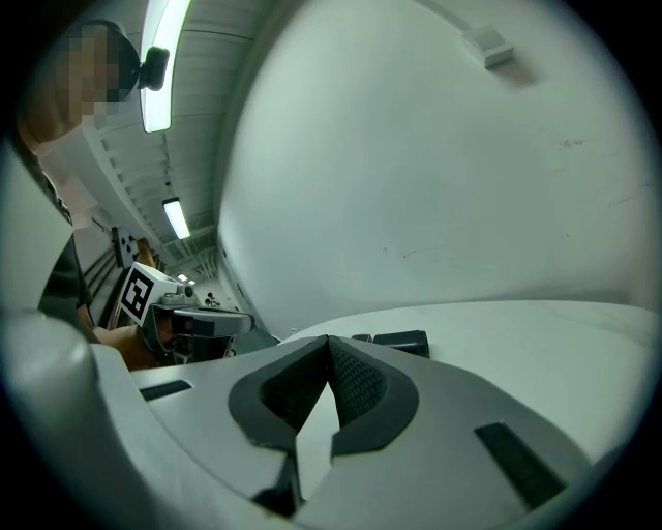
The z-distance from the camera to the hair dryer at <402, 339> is 29.3 centimeters.
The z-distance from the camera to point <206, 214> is 244.6 centimeters.
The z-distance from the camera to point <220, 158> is 130.6 centimeters.
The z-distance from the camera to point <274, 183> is 78.1 centimeters.
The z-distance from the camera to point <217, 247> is 343.2 centimeters.
